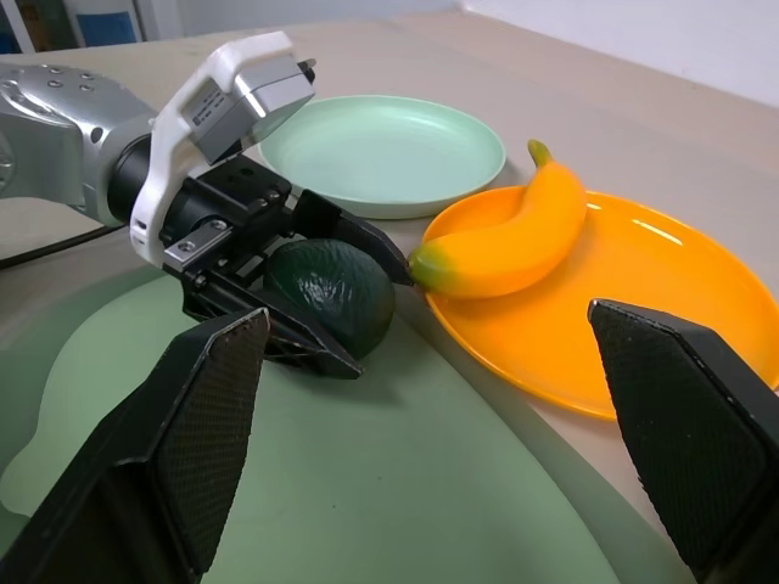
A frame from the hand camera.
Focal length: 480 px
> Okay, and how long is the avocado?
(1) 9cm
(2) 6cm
2
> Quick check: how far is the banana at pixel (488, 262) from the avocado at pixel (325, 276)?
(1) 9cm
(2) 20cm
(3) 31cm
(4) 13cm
1
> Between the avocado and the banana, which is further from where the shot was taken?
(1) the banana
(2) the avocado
1
